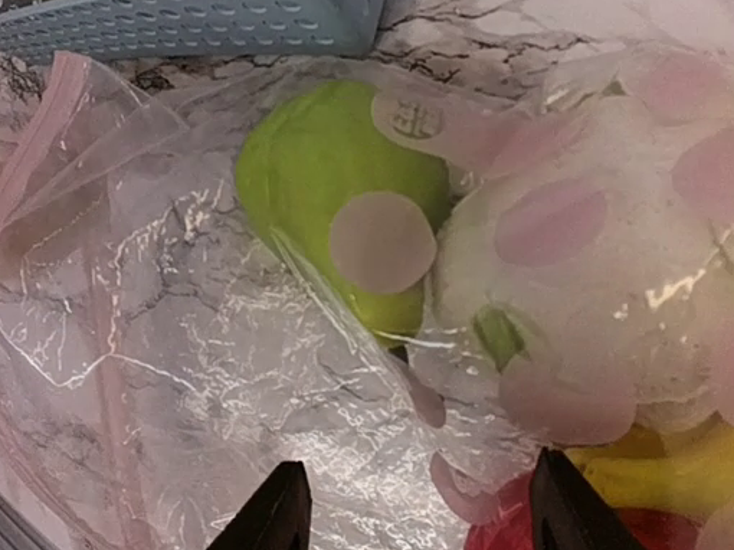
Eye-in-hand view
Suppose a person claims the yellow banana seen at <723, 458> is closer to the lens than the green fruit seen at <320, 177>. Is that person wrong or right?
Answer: Right.
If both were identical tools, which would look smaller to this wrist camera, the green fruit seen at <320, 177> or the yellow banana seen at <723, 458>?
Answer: The green fruit.
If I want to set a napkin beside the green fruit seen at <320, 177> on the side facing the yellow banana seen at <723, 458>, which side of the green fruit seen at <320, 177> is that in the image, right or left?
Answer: Right.
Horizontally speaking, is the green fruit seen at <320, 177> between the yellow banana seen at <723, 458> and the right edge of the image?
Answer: No.
